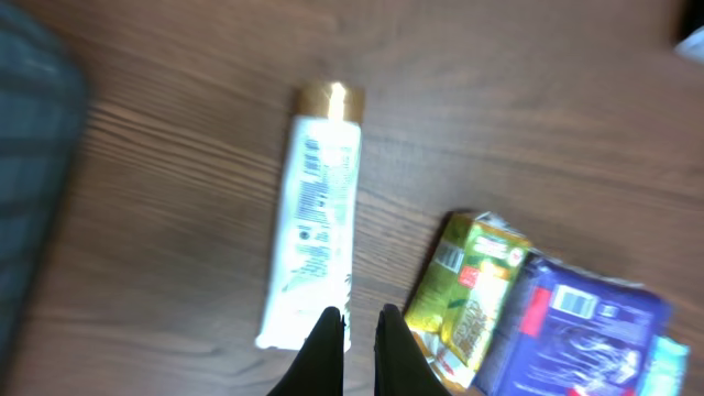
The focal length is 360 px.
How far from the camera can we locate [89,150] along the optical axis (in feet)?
0.878

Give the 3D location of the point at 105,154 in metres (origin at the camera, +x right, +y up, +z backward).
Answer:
(-0.189, 0.034, -0.270)

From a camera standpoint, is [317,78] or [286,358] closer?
[317,78]

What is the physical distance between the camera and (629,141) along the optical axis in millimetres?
324

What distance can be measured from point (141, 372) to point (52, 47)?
24.5 centimetres

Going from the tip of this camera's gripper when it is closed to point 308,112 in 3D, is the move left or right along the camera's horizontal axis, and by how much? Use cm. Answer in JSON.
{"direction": "left", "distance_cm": 3.0}

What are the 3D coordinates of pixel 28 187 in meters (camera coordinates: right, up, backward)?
(-0.186, 0.007, -0.203)

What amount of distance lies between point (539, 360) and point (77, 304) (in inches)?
14.23

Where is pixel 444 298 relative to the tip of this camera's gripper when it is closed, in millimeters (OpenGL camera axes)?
(74, -44, -186)

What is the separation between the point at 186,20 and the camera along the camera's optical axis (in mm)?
267

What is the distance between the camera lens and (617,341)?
276mm

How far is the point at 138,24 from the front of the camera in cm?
26.3

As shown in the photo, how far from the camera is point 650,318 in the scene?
28.2 cm

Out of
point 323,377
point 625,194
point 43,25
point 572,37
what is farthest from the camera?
point 625,194

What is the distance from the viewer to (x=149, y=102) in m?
0.270

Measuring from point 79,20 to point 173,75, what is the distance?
0.074 meters

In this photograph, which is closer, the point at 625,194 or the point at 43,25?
the point at 43,25

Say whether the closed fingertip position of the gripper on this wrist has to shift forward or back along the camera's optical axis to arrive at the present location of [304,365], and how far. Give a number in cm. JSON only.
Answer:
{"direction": "back", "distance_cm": 3.1}

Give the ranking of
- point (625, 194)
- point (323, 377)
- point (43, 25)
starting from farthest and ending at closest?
1. point (625, 194)
2. point (43, 25)
3. point (323, 377)

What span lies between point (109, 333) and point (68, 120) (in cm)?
17.0

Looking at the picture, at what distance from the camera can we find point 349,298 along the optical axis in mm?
291

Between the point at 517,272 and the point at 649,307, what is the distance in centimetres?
11.5

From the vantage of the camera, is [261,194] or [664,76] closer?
[261,194]

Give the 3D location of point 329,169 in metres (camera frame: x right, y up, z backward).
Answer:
(-0.016, 0.020, -0.250)

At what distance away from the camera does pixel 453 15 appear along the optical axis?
0.292m

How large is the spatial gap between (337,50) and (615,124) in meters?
0.258

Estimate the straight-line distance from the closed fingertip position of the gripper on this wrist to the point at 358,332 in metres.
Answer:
0.227
